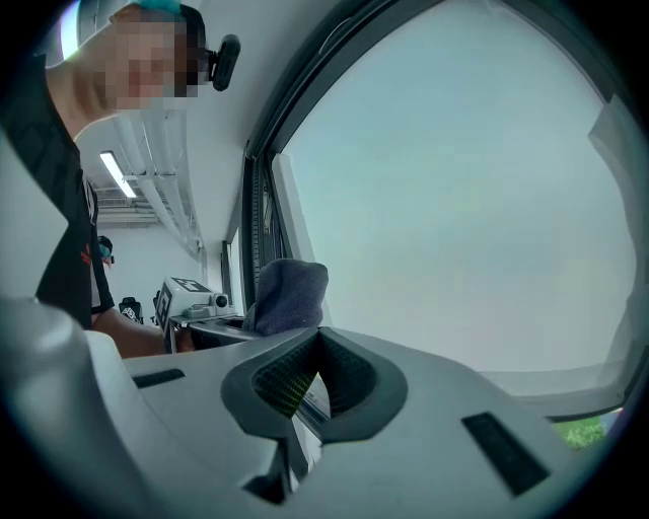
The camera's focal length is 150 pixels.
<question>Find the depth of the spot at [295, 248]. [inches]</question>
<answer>approximately 19.6 inches</answer>
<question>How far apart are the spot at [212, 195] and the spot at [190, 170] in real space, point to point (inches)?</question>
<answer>approximately 9.8 inches</answer>
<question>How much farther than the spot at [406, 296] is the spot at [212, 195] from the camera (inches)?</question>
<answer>approximately 20.0 inches</answer>
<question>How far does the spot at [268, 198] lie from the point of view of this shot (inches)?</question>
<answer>approximately 19.4 inches</answer>
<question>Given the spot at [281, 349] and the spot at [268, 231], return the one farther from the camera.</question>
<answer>the spot at [268, 231]</answer>
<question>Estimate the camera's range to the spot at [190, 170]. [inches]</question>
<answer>approximately 21.0 inches</answer>
